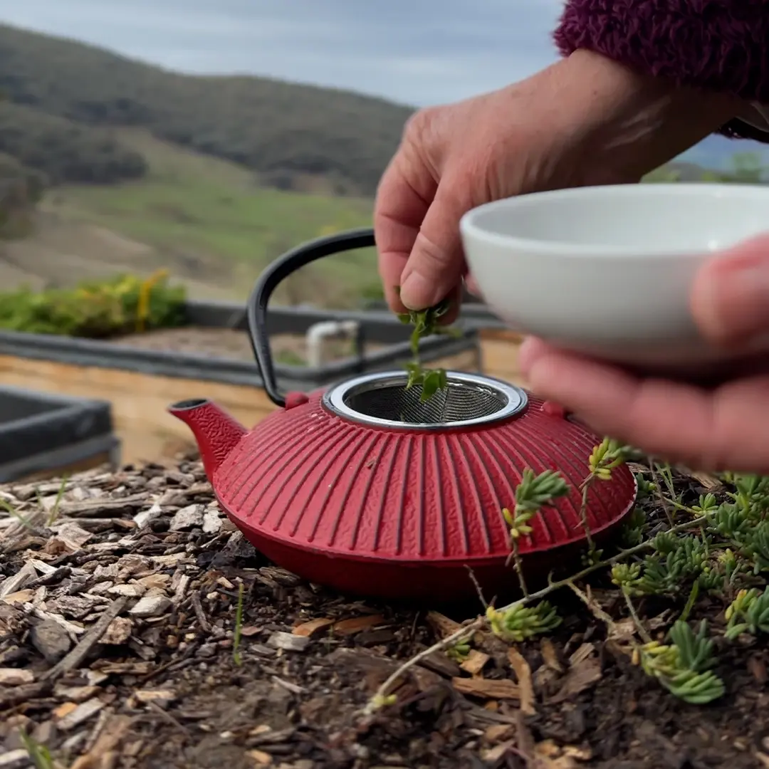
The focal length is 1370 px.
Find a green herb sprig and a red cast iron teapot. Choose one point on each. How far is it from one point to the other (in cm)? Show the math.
Green herb sprig: at (419, 332), depth ≈ 51.3 cm
Red cast iron teapot: at (396, 471), depth ≈ 48.8 cm
Gap in the image plane ≈ 5.1 cm
Depth gap = 51.3 − 48.8 = 2.5 cm
Total distance = √(gap in the image plane² + depth gap²) = √(5.1² + 2.5²) = 5.7 cm
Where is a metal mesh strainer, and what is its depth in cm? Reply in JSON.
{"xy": [430, 413], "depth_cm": 56.4}
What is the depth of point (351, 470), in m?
0.49
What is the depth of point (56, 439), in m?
0.80
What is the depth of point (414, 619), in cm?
49.5
